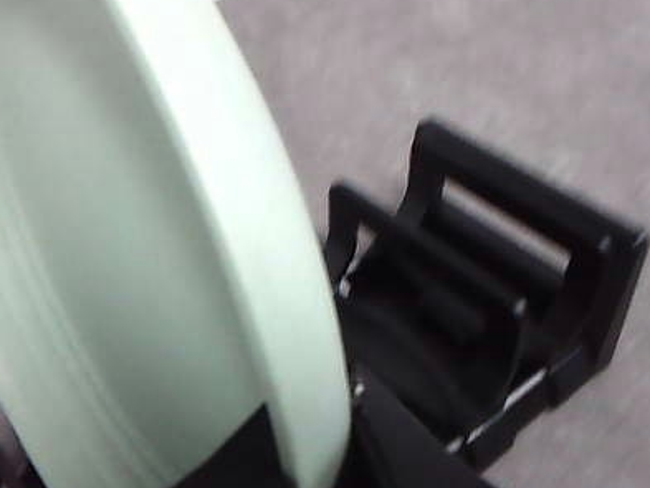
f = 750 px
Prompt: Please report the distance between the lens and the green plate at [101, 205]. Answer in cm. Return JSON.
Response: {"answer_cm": 17.2}

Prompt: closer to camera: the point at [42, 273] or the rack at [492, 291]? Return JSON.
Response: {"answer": "point at [42, 273]"}

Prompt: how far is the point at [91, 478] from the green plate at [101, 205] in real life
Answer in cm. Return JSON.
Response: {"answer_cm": 7.8}

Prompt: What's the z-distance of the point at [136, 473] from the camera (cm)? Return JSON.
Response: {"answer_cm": 19.8}

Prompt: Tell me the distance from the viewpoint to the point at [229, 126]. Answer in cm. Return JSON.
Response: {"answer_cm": 8.5}

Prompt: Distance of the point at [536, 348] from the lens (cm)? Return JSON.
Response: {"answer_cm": 30.4}

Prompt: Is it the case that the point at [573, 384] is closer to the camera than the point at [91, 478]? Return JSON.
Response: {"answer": false}

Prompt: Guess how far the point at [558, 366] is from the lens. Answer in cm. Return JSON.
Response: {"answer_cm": 30.6}

